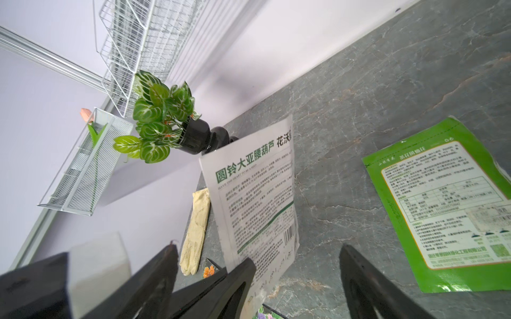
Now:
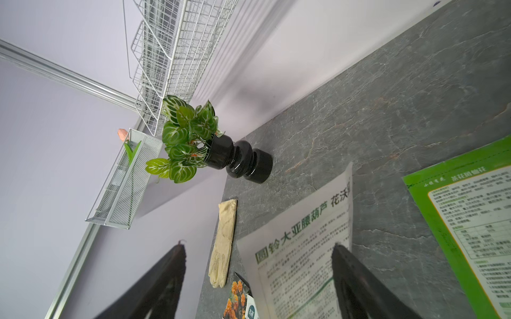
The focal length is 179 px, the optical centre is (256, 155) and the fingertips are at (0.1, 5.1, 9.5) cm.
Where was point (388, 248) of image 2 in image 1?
[347, 221]
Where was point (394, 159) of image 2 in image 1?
[356, 143]
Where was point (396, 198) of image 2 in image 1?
[356, 177]
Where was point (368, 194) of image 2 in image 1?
[333, 175]
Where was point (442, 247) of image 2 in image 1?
[390, 215]
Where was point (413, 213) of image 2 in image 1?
[369, 189]
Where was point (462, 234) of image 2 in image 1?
[405, 203]
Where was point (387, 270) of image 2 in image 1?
[346, 239]
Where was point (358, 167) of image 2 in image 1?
[326, 151]
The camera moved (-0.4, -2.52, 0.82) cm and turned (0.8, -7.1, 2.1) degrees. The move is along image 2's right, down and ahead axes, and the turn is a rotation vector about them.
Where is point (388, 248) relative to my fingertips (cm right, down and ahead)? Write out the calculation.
Match in image 1: (347, 221)
Lens distortion: small
Without the rotation = (347, 221) rotated by (-0.8, 7.1, -2.1) degrees = (380, 225)
Parallax in y = 225 - 248 = -23 px
Pixels from centre = 225 - 155 = 70 px
Depth = (focal length · move down - pixels from centre · move ahead) / parallax = (179 · (-2.52) - 70 · 0.82) / (-23) = (-451.08 - 57.4) / (-23) = -508.48 / (-23) = 22.1 cm
Right of the camera ≈ 16.2 cm
Down from the camera ≈ 10.8 cm
From the fingertips = (right, down, depth) - fingertips = (16.2, 10.8, 22.1) - (0.1, 5.1, 9.5) = (16.1, 5.7, 12.6) cm
If I closed now, would that point be between the fingertips? no
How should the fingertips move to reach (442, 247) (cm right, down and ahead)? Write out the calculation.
Match in image 1: (390, 215)
Lens distortion: small
Without the rotation = (390, 215) rotated by (-0.8, 7.1, -2.1) degrees = (432, 219)
Parallax in y = 219 - 247 = -28 px
Pixels from centre = 219 - 155 = 64 px
Depth = (focal length · move down - pixels from centre · move ahead) / parallax = (179 · (-2.52) - 64 · 0.82) / (-28) = (-451.08 - 52.48) / (-28) = -503.56 / (-28) = 18.0 cm
Right of the camera ≈ 18.8 cm
Down from the camera ≈ 8.7 cm
From the fingertips = (right, down, depth) - fingertips = (18.8, 8.7, 18.0) - (0.1, 5.1, 9.5) = (18.7, 3.6, 8.5) cm
If I closed now, would that point be between the fingertips? no
